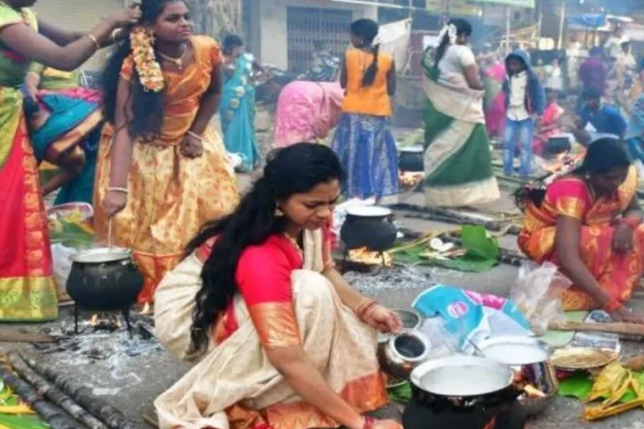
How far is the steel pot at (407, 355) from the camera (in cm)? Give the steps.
Endpoints: (378, 352), (430, 352)
True size ≈ 23.8 cm
Size in pixels = 430 - 378 = 52 px
Focal length ≈ 850 px
Depth = focal length × true size / size in pixels = 850 × 23.8 / 52 = 389.0 cm
